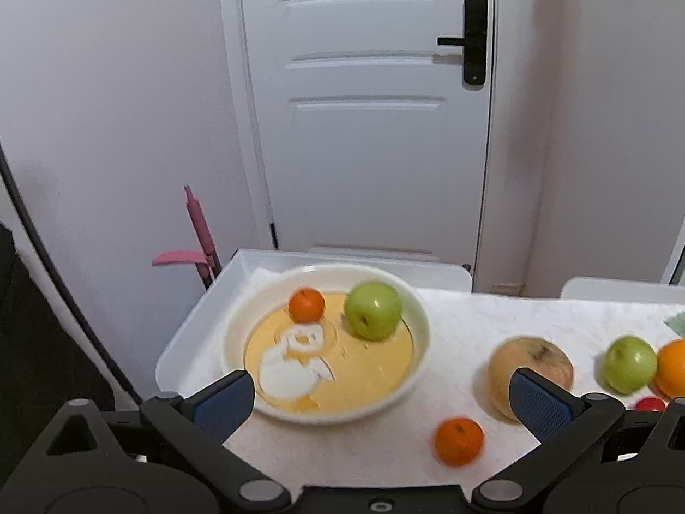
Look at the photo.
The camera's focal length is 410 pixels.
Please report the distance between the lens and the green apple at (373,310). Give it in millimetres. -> It's 366 millimetres away.
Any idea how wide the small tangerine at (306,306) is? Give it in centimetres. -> I'd estimate 3.7 centimetres.
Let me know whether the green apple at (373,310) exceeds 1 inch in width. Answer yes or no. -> yes
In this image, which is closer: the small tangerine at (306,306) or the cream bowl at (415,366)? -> The cream bowl.
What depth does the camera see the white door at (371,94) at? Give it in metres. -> Its depth is about 1.139 metres.
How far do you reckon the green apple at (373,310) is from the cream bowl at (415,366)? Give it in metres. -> Roughly 0.063 metres.
